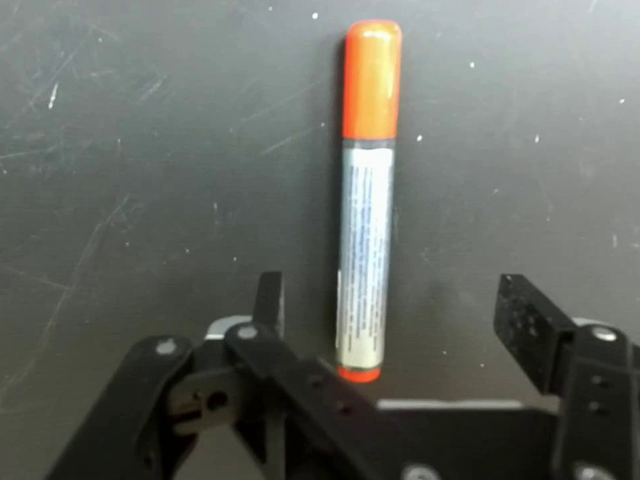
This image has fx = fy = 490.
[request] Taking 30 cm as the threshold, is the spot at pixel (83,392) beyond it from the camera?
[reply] No.
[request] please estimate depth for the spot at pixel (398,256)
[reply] 19.5 cm.
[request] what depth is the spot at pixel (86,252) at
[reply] 17.8 cm.
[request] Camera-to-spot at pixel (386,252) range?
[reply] 18.6 cm.
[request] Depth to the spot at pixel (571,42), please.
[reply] 17.8 cm.
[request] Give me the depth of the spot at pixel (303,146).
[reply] 17.7 cm.
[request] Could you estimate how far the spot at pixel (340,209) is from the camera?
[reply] 18.6 cm.
